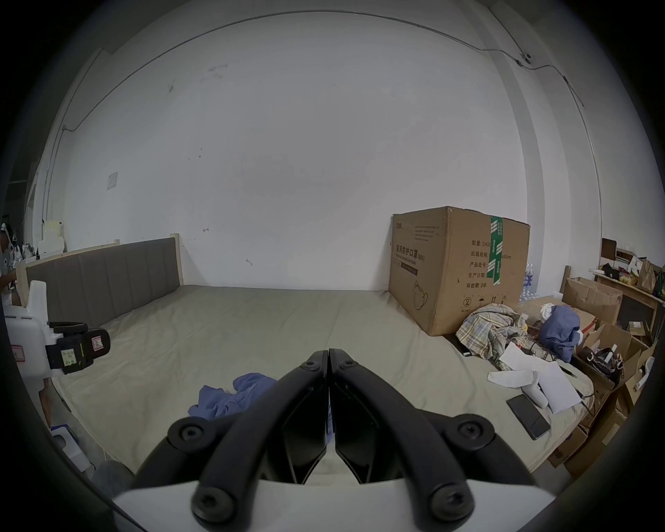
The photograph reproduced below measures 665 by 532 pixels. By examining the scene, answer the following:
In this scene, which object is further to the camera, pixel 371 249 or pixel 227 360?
pixel 371 249

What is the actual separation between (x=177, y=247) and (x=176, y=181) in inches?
19.97

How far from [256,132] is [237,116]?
23.0cm

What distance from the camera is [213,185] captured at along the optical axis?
1.11m

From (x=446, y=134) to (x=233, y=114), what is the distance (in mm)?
1522

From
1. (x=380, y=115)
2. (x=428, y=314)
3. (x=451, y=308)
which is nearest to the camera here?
(x=451, y=308)

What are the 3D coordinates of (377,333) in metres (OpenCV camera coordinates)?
(0.170, 0.255, 0.717)

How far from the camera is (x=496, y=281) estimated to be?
64.0 cm

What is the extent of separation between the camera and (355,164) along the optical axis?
1.11m

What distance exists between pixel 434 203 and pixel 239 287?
4.635 feet

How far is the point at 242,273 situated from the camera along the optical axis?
4.034 feet

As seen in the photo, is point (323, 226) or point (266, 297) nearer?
point (266, 297)

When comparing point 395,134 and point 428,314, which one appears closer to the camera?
point 428,314

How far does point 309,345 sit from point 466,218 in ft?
2.35

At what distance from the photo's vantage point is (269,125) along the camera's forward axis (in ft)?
3.40

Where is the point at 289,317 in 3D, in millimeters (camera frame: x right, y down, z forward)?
(-191, 221, 833)

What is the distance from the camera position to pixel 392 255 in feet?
3.97

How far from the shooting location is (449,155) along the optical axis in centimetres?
108.1

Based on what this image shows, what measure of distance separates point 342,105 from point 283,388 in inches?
57.61

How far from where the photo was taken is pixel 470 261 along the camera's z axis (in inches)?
24.50

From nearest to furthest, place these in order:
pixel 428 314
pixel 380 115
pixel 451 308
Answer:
1. pixel 451 308
2. pixel 428 314
3. pixel 380 115

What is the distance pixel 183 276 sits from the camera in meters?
1.22

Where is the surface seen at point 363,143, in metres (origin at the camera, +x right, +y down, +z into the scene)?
(0.194, -0.775, 1.076)
